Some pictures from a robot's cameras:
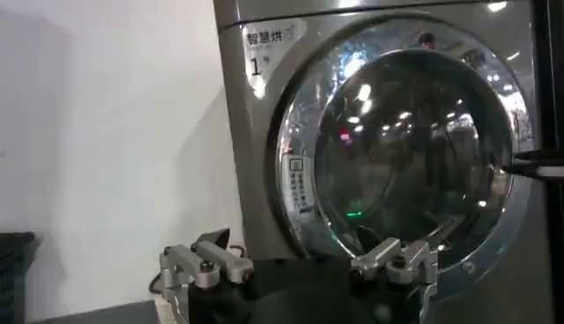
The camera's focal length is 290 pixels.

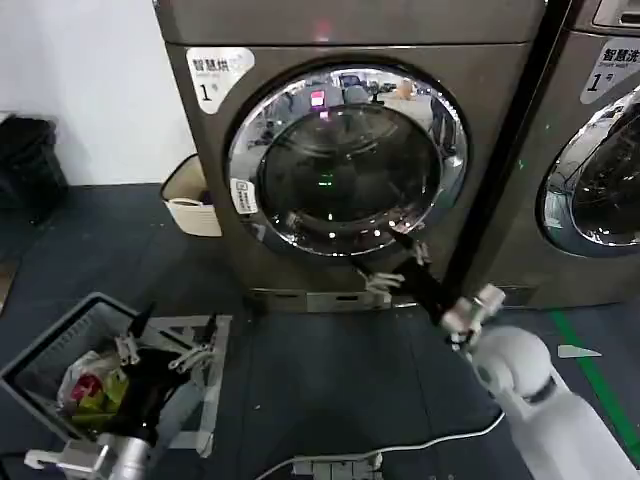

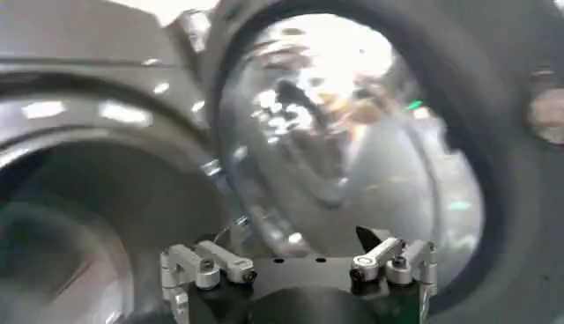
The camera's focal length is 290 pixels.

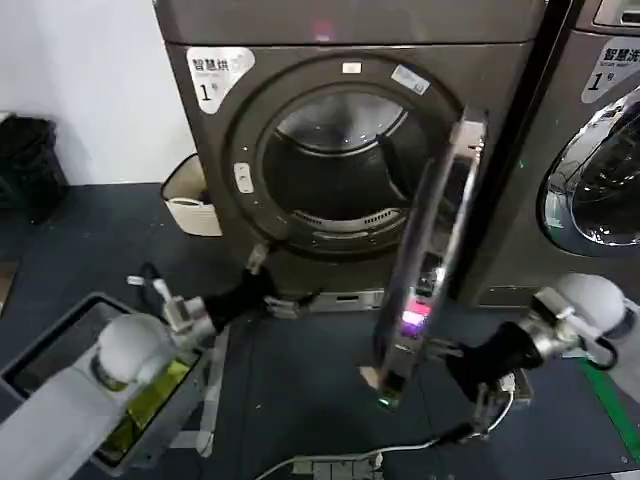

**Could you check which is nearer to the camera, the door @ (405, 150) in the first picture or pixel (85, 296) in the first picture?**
The door @ (405, 150) in the first picture.

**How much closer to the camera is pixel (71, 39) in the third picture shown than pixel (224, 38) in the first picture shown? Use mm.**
110 mm.

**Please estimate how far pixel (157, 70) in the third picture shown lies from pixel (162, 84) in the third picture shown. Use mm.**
32 mm.

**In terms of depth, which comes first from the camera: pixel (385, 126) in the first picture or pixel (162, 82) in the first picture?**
Pixel (385, 126) in the first picture.

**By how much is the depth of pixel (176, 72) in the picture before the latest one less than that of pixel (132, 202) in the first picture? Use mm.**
775 mm.

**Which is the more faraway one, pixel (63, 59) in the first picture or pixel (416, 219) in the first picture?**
Pixel (63, 59) in the first picture.

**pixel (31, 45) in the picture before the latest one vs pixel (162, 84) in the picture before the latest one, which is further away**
Pixel (162, 84) in the picture before the latest one.

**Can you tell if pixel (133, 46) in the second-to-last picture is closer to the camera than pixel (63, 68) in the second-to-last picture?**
Nope.

